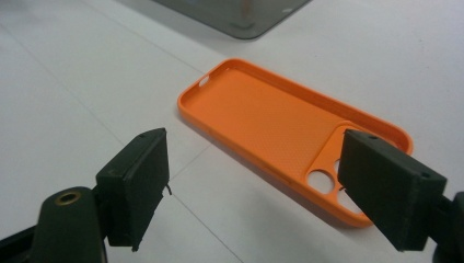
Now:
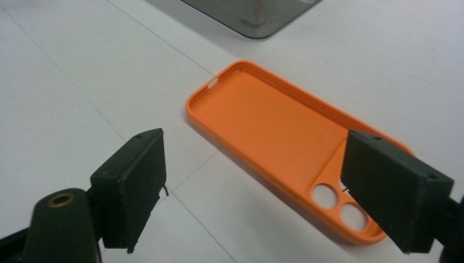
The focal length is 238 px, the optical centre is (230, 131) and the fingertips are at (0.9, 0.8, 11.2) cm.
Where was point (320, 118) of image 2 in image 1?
[312, 107]
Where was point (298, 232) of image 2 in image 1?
[295, 219]
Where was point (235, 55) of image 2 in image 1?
[225, 54]
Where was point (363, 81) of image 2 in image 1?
[354, 72]
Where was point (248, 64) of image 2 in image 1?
[239, 61]
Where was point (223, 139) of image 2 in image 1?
[216, 133]
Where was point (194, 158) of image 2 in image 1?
[187, 152]
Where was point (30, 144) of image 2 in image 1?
[26, 146]
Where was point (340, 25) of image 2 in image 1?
[328, 23]
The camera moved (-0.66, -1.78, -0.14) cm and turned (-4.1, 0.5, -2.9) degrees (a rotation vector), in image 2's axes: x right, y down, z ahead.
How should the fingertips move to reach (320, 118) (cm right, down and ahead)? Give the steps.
Match in image 1: (312, 107)
Lens distortion: small
Corrected for the turn = (312, 107) rotated by (4.1, -0.5, 2.9) degrees = (312, 94)
Shift in y = 94 - 118 = -24 px
Pixels from centre = 94 - 131 = -37 px
Depth = (focal length * move down - pixels from centre * move ahead) / shift = (238 * (-1.78) - (-37) * (-0.14)) / (-24) = (-423.64 - 5.18) / (-24) = -428.82 / (-24) = 17.9 cm
Right of the camera = (x - centre x) * depth / focal length = (320 - 230) * 17.9 / 238 = 6.8 cm
Down from the camera = (y - centre y) * depth / focal length = (118 - 131) * 17.9 / 238 = -1.0 cm
From the fingertips = (right, down, depth) - fingertips = (6.8, -1.0, 17.9) - (0.9, 0.8, 11.2) = (5.9, -1.8, 6.7) cm
Would the fingertips close on that exact spot? no
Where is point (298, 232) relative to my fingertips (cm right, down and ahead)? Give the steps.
Match in image 1: (295, 219)
Lens distortion: small
Corrected for the turn = (295, 219) rotated by (4.1, -0.5, 2.9) degrees = (287, 203)
Shift in y = 203 - 232 = -29 px
Pixels from centre = 203 - 131 = 72 px
Depth = (focal length * move down - pixels from centre * move ahead) / shift = (238 * (-1.78) - 72 * (-0.14)) / (-29) = (-423.64 - (-10.08)) / (-29) = -413.56 / (-29) = 14.3 cm
Right of the camera = (x - centre x) * depth / focal length = (298 - 230) * 14.3 / 238 = 4.1 cm
Down from the camera = (y - centre y) * depth / focal length = (232 - 131) * 14.3 / 238 = 6.1 cm
From the fingertips = (right, down, depth) - fingertips = (4.1, 6.1, 14.3) - (0.9, 0.8, 11.2) = (3.2, 5.3, 3.1) cm
Would the fingertips close on that exact spot? no
